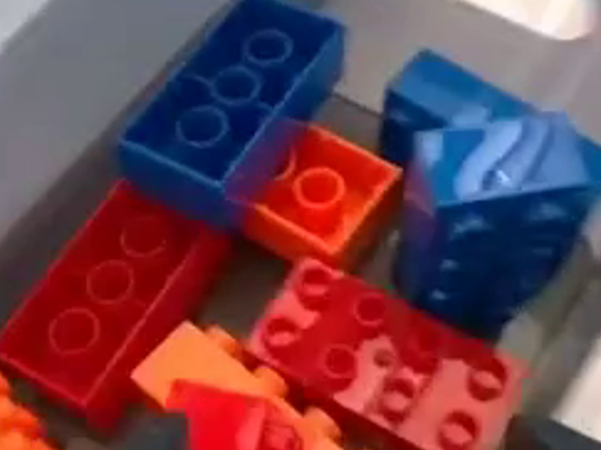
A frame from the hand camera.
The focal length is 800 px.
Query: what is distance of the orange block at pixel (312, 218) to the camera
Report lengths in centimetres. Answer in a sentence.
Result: The orange block at pixel (312, 218) sits 21.3 cm from the camera.
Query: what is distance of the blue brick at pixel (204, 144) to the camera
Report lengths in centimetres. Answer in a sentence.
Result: The blue brick at pixel (204, 144) sits 20.0 cm from the camera.
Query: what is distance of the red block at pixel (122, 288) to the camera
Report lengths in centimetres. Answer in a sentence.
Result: The red block at pixel (122, 288) sits 21.0 cm from the camera.
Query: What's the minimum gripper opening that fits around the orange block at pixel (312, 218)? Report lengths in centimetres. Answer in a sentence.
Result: A grasp on the orange block at pixel (312, 218) requires a jaw opening of about 3.1 cm.
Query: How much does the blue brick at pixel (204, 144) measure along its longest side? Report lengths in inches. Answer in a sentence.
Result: The maximum extent of the blue brick at pixel (204, 144) is roughly 2.5 in.
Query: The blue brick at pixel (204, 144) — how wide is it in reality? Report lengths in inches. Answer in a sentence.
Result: The blue brick at pixel (204, 144) has a width of 1.4 in.
